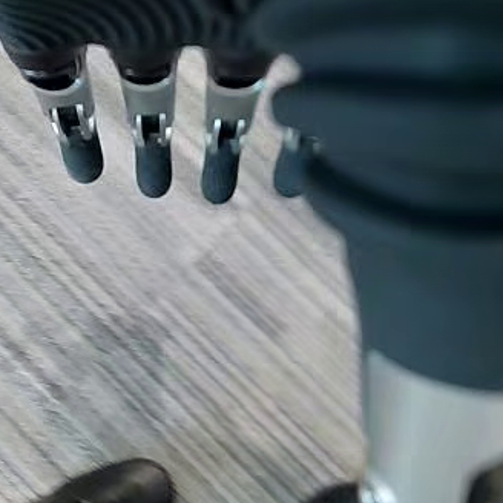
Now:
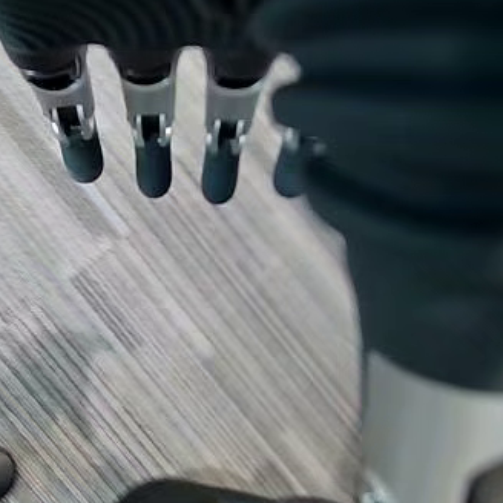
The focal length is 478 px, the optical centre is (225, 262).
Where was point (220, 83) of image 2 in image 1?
on the gripper
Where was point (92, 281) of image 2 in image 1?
[218, 263]
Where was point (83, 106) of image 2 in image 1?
on the gripper
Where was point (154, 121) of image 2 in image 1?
on the gripper
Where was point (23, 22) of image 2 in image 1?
on the gripper
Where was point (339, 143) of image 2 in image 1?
on the gripper
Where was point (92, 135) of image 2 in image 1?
on the gripper
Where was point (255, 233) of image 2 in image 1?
hidden
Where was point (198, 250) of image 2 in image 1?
hidden
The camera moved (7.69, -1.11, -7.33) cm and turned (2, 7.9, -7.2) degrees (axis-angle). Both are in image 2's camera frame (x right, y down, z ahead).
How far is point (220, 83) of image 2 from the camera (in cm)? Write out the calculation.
In image 1: it moves with the camera, so can't triangulate
Depth by eye ≈ 13.2 cm
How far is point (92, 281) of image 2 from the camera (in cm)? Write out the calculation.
In image 1: (218, 263)
Lens distortion: small
With the camera's turn undone = (218, 263) rotated by (-2, -7.9, 7.2) degrees = (151, 275)
Parallax in x = 151 − 92 = 59 px
Pixels from centre = 151 − 225 = -74 px
Depth = (focal length × move right − pixels from centre × move ahead) ÷ parallax = (478 × 7.69 − (-74) × (-7.33)) ÷ 59 = (3675.82 − 542.42) ÷ 59 = 3133.4 ÷ 59 = 53.1 cm
